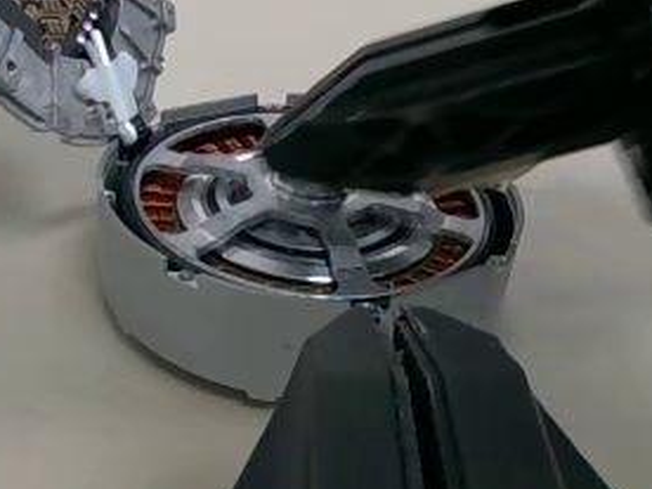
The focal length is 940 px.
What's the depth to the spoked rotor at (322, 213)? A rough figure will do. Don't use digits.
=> twenty centimetres
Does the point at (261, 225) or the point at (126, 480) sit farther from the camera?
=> the point at (261, 225)
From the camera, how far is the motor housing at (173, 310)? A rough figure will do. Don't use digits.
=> eighteen centimetres
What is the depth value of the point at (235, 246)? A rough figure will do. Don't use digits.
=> nineteen centimetres
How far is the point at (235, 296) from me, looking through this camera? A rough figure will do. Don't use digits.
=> seventeen centimetres
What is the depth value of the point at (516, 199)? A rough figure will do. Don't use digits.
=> twenty-one centimetres
